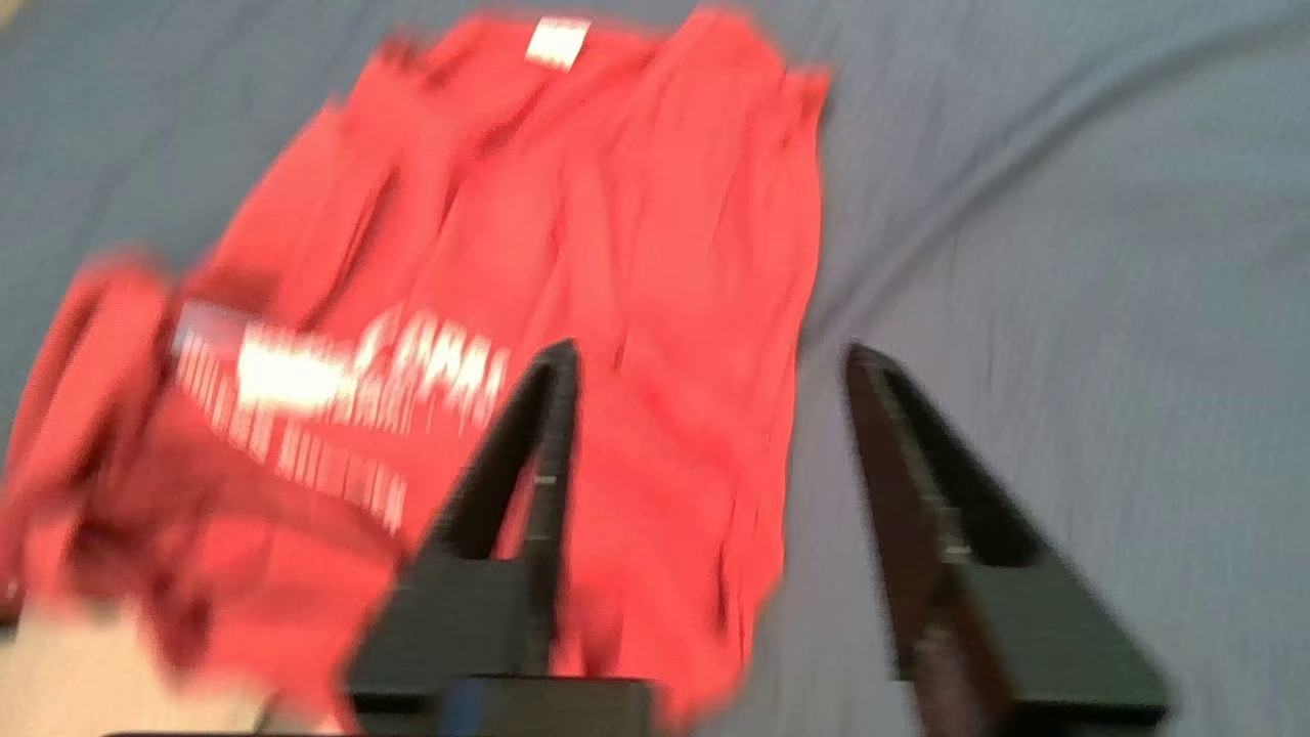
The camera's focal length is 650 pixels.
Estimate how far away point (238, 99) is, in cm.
37.0
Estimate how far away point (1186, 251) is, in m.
0.269
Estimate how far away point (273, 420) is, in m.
0.282
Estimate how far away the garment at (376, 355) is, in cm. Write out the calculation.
Actual span: about 33.7 cm
Edge pixels: (48, 339), (794, 377)
Span in the image = sqrt((794 - 48)^2 + (377 - 339)^2) = 747 px
Distance = focal length * actual span / span in the image = 650 * 33.7 / 747 = 29.3 cm
